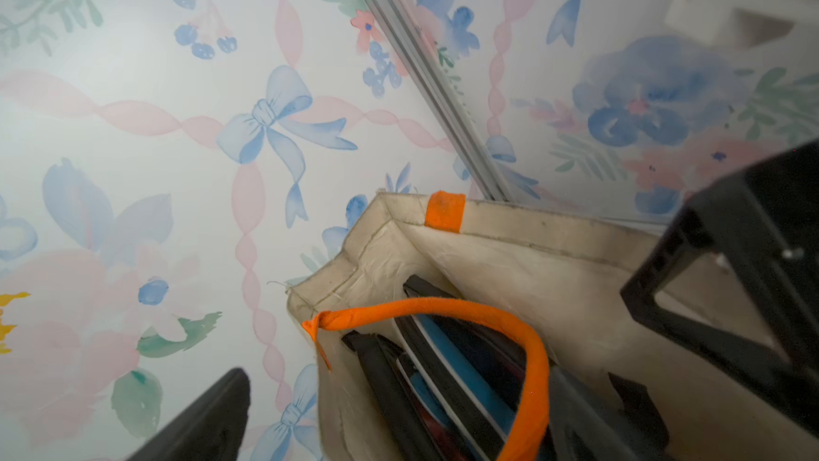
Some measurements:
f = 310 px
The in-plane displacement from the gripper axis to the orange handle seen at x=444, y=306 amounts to 3.6 centimetres right and 9.3 centimetres down.
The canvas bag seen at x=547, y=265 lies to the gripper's right.
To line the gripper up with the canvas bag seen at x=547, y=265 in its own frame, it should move 10.4 centimetres right and 4.9 centimetres down.
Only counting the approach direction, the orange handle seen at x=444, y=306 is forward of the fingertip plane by 12.4 centimetres.
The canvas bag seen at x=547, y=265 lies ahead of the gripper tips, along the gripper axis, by 11.6 centimetres.
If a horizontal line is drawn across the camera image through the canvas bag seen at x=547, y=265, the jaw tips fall below it.
